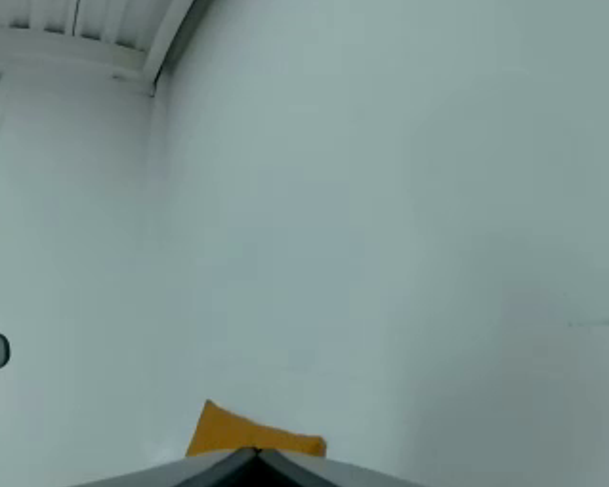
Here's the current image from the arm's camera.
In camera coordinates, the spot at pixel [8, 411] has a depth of 74.4 cm.
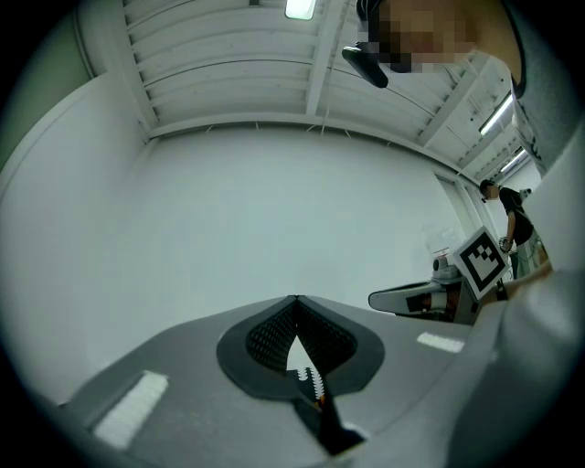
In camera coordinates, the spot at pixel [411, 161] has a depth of 153.5 cm.
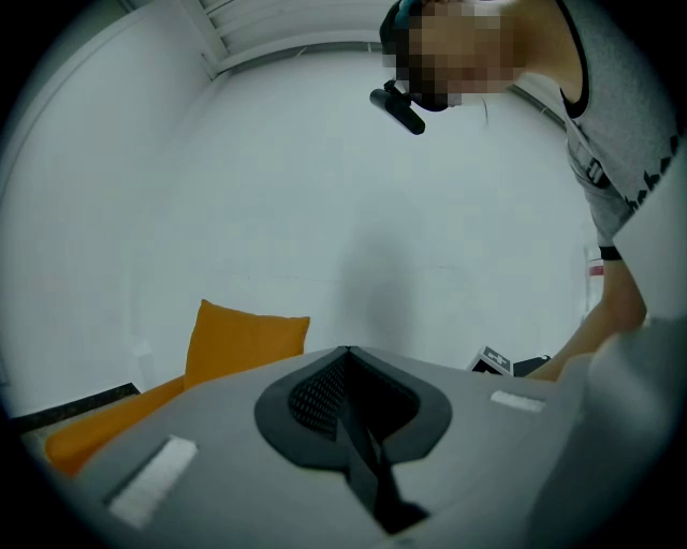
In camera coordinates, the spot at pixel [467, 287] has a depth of 47.0 cm.
